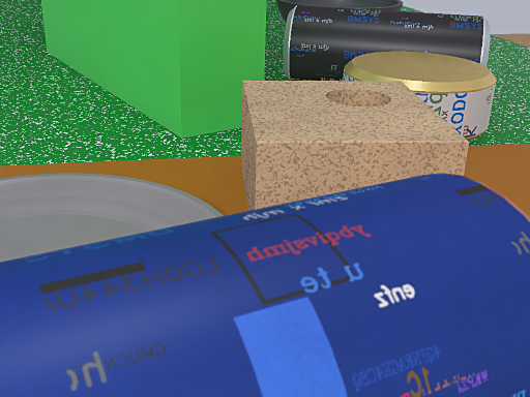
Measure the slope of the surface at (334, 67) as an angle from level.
approximately 69°
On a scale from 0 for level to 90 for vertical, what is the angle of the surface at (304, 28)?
approximately 55°
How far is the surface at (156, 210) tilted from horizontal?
approximately 23°
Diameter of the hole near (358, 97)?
approximately 1.1 inches
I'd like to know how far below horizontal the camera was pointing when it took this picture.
approximately 24°
